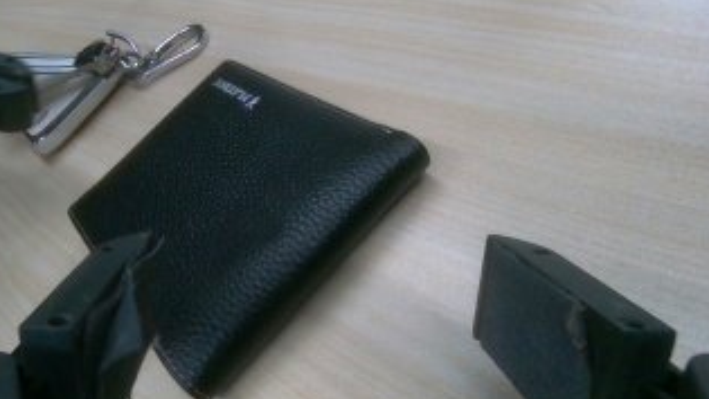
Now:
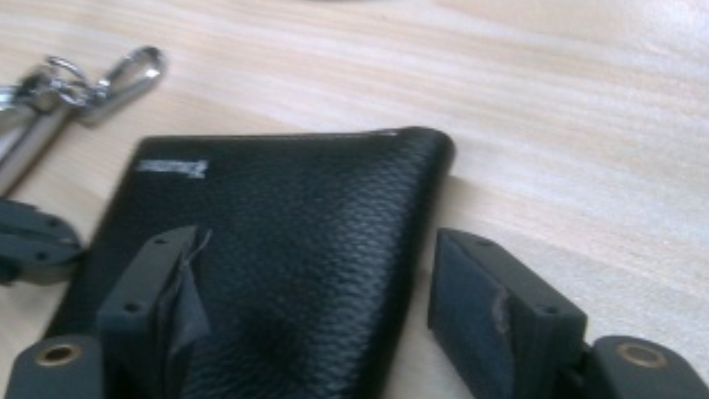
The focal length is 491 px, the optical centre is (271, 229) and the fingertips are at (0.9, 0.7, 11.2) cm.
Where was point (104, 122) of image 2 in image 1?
[153, 84]
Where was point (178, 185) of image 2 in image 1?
[234, 109]
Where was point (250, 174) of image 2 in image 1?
[282, 121]
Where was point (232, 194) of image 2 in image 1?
[264, 132]
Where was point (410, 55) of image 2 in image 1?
[412, 21]
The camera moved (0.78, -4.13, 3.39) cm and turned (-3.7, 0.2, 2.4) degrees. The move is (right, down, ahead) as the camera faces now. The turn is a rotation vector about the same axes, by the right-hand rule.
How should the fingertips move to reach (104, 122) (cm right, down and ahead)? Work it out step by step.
In image 1: (153, 84)
Lens distortion: small
Corrected for the turn = (153, 84) rotated by (3.7, -0.2, -2.4) degrees = (142, 54)
Shift in y = 54 - 122 = -68 px
Pixels from centre = 54 - 229 = -175 px
Depth = (focal length * move down - pixels from centre * move ahead) / shift = (491 * (-4.13) - (-175) * 3.39) / (-68) = (-2027.83 - (-593.25)) / (-68) = -1434.58 / (-68) = 21.1 cm
Right of the camera = (x - centre x) * depth / focal length = (104 - 271) * 21.1 / 491 = -7.2 cm
Down from the camera = (y - centre y) * depth / focal length = (122 - 229) * 21.1 / 491 = -4.6 cm
Offset = (right, down, depth) - fingertips = (-7.2, -4.6, 21.1) - (0.9, 0.7, 11.2) = (-8.1, -5.3, 9.9) cm
Between the fingers? no
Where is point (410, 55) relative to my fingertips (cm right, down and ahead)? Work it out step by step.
In image 1: (412, 21)
Lens distortion: small
Corrected for the turn = (412, 21) rotated by (3.7, -0.2, -2.4) degrees = (405, -23)
Shift in y = -23 - 55 = -78 px
Pixels from centre = -23 - 229 = -252 px
Depth = (focal length * move down - pixels from centre * move ahead) / shift = (491 * (-4.13) - (-252) * 3.39) / (-78) = (-2027.83 - (-854.28)) / (-78) = -1173.55 / (-78) = 15.0 cm
Right of the camera = (x - centre x) * depth / focal length = (410 - 271) * 15.0 / 491 = 4.2 cm
Down from the camera = (y - centre y) * depth / focal length = (55 - 229) * 15.0 / 491 = -5.3 cm
Offset = (right, down, depth) - fingertips = (4.2, -5.3, 15.0) - (0.9, 0.7, 11.2) = (3.3, -6.0, 3.8) cm
Between the fingers? no
